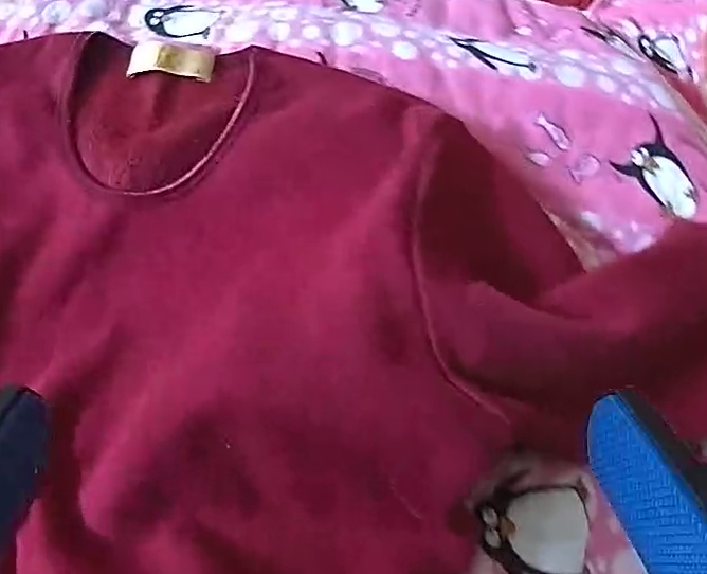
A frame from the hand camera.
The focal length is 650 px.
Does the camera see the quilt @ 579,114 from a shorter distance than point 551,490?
No

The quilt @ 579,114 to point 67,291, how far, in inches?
About 11.2 in

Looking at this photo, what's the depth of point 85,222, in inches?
About 11.7 in

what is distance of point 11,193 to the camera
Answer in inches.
About 11.9 in

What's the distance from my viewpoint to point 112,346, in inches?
About 10.8 in

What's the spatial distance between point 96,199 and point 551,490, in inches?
About 9.8 in

